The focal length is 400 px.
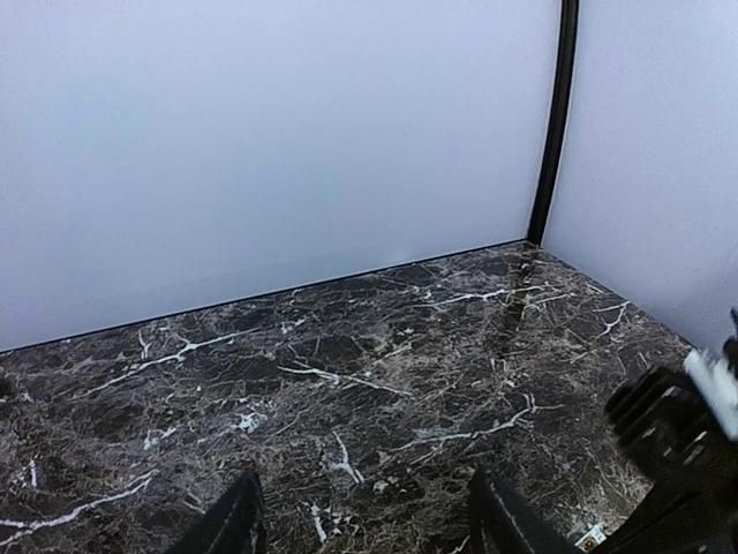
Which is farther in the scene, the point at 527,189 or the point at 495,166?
the point at 527,189

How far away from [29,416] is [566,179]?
1.094m

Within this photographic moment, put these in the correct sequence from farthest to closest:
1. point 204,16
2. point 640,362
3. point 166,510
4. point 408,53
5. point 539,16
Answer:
point 539,16, point 408,53, point 640,362, point 204,16, point 166,510

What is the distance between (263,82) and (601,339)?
644 mm

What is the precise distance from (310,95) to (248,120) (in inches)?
3.95

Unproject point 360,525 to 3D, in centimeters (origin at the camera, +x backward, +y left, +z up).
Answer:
(-30.7, -0.1, -22.0)

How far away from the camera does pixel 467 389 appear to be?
18.16 inches

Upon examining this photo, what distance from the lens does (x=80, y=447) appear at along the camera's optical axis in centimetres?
33.8

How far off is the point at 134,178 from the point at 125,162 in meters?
0.027

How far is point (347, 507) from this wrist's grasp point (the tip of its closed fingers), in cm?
27.9

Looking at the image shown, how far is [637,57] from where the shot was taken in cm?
56.7

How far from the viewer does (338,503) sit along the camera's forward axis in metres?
0.326

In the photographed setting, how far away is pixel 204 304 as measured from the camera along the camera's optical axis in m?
0.616

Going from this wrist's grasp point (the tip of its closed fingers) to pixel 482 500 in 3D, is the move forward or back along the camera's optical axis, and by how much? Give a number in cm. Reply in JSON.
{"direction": "back", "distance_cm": 2.0}

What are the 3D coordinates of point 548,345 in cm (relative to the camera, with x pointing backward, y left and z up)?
(-53.7, -28.0, -9.9)

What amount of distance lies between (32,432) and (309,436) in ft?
1.134

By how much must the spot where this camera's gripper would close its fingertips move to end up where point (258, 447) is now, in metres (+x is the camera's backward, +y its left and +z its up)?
(-0.285, 0.107, -0.121)

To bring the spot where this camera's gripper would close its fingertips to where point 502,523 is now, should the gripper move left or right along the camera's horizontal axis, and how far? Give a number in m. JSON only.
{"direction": "right", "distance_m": 0.026}

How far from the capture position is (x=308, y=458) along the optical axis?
0.369 metres

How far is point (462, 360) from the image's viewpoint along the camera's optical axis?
1.669ft

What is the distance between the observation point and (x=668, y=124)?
556mm

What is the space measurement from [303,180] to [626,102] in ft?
2.181

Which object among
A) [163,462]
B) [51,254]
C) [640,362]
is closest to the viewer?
[163,462]

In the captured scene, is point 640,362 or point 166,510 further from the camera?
point 640,362

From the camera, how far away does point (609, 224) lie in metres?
0.743

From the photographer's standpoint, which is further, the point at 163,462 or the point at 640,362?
the point at 640,362

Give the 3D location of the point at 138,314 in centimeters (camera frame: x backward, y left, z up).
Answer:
(-56.6, 35.3, -5.7)
